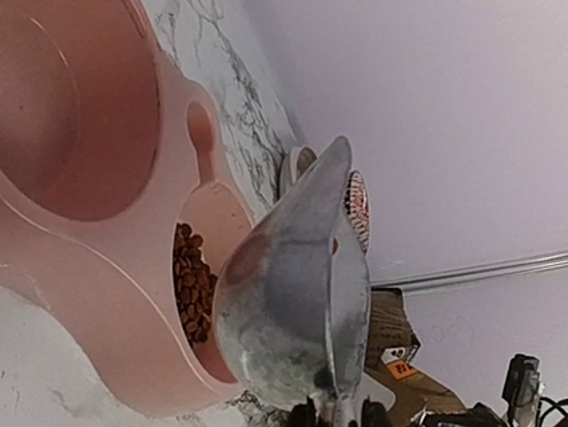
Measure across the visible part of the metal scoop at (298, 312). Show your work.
Physical size ≈ 3.9 cm
Endpoints: (214, 303), (368, 320)
Apparent size = √((368 - 214)² + (320 - 303)²) = 155 px
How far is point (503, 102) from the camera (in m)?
0.682
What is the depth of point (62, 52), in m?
0.202
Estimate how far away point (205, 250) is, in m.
0.313
